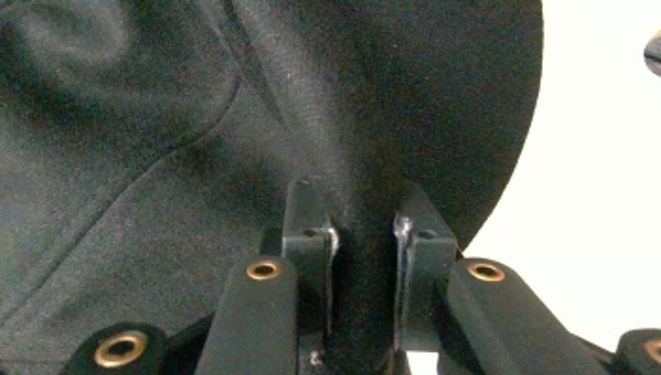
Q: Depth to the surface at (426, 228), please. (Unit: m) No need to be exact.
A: roughly 0.08 m
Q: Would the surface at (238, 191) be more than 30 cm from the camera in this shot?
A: no
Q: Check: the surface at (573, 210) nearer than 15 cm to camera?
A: no
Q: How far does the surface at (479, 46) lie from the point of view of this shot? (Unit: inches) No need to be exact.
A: roughly 6 in
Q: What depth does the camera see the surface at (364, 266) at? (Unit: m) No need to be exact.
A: roughly 0.09 m
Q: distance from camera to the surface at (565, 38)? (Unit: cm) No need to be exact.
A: roughly 34 cm
